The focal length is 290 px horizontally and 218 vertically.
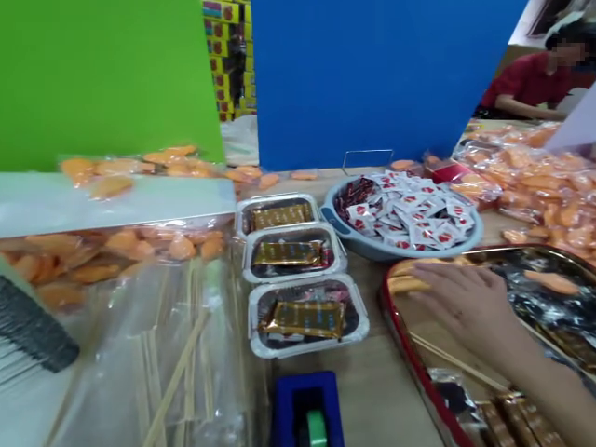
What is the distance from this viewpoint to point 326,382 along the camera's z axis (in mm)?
328

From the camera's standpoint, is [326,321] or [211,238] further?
[211,238]

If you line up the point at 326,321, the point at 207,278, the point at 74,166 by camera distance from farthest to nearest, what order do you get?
1. the point at 74,166
2. the point at 207,278
3. the point at 326,321

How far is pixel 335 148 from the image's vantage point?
2.481ft

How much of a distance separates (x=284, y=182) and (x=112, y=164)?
1.185 feet

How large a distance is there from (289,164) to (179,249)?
40.5 centimetres

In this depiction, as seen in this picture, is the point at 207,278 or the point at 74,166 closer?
the point at 207,278

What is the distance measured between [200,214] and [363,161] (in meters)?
0.51

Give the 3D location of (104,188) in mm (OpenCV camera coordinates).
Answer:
(-307, -78, 496)

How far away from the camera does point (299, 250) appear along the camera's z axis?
0.43 metres

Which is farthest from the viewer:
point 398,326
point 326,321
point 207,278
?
point 207,278

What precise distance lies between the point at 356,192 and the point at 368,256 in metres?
0.17

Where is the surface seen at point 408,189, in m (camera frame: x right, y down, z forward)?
(0.214, -0.087, 0.536)

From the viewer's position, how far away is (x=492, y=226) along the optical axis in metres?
0.65

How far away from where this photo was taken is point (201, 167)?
618 millimetres

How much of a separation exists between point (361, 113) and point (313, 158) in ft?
0.66

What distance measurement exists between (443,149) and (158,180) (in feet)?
2.58

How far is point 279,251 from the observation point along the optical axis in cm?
43.0

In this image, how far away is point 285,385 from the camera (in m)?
0.33

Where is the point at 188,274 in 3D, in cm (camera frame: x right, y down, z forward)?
(-15.1, 9.0, 45.2)

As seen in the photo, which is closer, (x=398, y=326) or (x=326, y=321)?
(x=326, y=321)

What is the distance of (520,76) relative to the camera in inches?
51.18

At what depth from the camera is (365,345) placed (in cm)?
42.7
